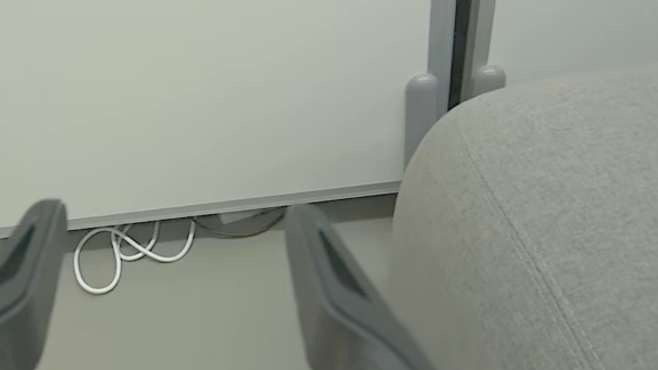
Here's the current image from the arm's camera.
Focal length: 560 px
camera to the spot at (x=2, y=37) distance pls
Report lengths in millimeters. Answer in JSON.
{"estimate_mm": 623}

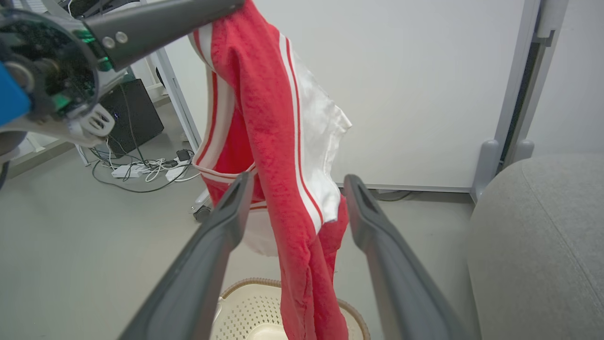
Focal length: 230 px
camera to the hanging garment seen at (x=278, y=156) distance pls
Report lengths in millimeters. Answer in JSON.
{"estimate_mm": 122}

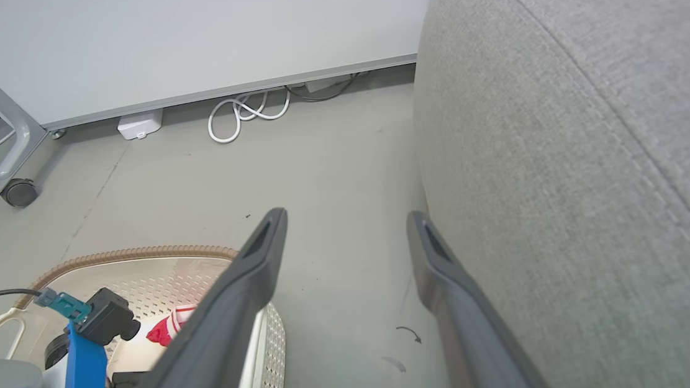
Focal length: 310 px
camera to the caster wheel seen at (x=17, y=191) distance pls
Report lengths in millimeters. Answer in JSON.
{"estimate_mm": 626}

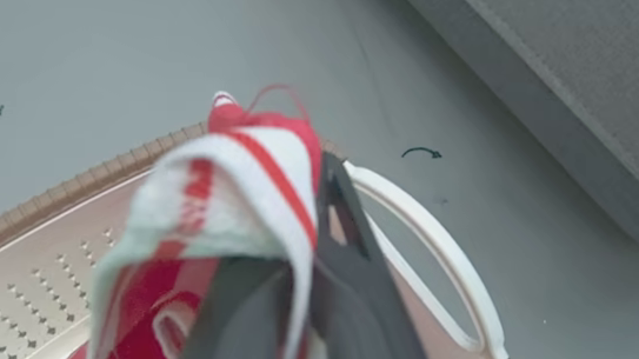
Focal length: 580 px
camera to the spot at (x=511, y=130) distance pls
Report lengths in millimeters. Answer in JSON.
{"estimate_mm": 494}

